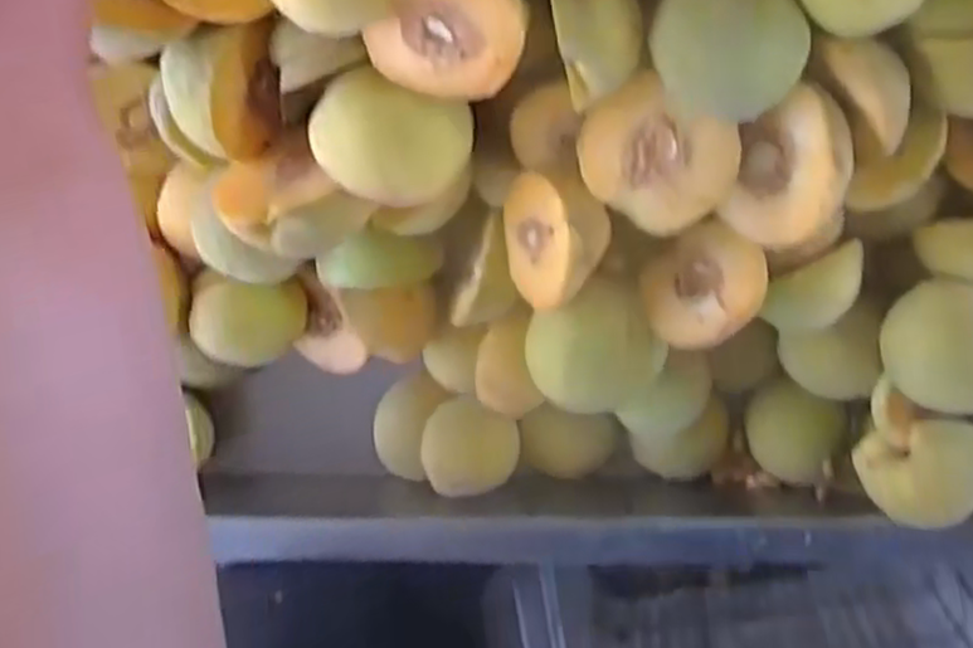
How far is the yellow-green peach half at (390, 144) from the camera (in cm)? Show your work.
Endpoints: (312, 111), (464, 170)
Real size ≈ 6.7 cm
Apparent size = sqrt((464 - 312)^2 + (170 - 111)^2) = 163 px
Focal length ≈ 870 px
Depth = focal length * real size / apparent size = 870 * 6.7 / 163 = 35.8 cm
